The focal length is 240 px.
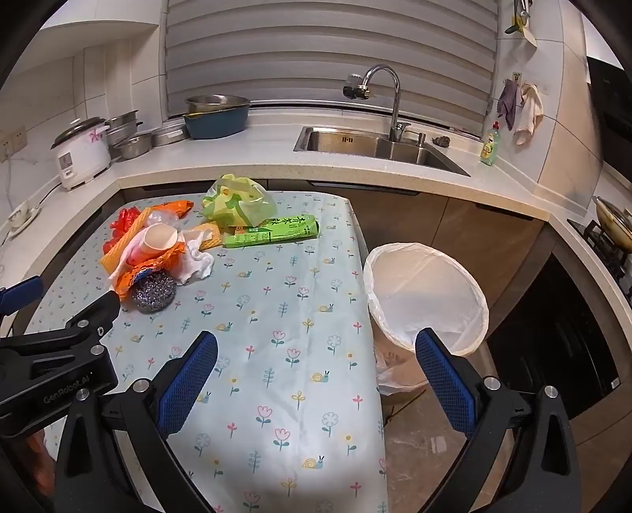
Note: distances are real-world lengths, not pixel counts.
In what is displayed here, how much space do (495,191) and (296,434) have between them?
2.691 ft

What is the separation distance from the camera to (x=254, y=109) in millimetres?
962

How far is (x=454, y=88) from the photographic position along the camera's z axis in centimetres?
83.5

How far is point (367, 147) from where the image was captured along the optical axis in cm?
97.4

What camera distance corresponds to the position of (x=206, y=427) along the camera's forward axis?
0.195 m

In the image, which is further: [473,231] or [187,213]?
[473,231]

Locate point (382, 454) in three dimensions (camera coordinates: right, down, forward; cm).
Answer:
(6.6, 19.3, 18.9)

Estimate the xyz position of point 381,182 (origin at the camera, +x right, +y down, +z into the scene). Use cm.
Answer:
(16.3, -21.1, 58.5)

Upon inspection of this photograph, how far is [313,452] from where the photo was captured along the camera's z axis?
18.7 centimetres

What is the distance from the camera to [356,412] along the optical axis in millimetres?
221

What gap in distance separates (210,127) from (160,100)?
20.41 inches

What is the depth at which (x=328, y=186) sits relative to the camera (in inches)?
23.64

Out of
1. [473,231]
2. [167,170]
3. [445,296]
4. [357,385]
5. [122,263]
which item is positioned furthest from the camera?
[473,231]

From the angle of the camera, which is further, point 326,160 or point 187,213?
point 326,160

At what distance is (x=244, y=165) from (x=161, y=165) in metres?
0.299

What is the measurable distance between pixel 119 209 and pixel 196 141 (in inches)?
16.43

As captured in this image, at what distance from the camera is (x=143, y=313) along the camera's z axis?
0.966ft

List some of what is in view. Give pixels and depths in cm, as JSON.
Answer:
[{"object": "trash bin", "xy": [427, 300], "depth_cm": 51.9}]
